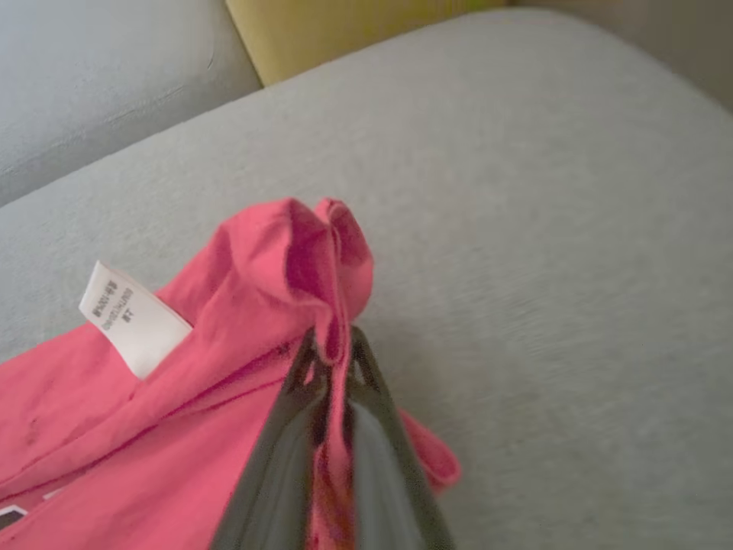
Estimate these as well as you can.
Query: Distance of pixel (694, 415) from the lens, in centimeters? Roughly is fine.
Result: I'd estimate 15 cm.
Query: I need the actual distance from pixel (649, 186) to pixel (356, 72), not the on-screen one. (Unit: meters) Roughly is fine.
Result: The distance is about 0.23 m.
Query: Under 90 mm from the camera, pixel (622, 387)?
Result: no
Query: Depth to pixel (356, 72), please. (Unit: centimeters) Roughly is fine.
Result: I'd say 32 cm.
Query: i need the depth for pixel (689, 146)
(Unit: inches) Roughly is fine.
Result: 9 in from the camera.
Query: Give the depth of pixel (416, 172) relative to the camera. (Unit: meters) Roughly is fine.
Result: About 0.24 m from the camera.
